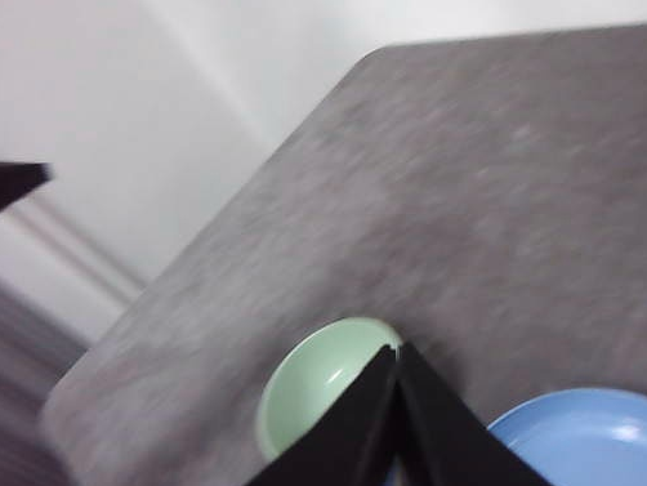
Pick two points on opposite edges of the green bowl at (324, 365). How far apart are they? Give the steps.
Actual span: about 13.7 cm
Opposite edges: (257, 430), (375, 320)
Apparent span = sqrt((375 - 257)^2 + (430 - 320)^2) = 161 px
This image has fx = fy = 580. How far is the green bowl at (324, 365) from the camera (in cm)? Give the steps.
Distance from the camera = focal length * actual span / apparent span = 580 * 13.7 / 161 = 49.4 cm
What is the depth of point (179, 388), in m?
0.650
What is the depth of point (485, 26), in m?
0.881
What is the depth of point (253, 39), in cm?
115.2
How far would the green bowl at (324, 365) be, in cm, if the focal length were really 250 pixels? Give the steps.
Distance from the camera = focal length * actual span / apparent span = 250 * 13.7 / 161 = 21.3 cm
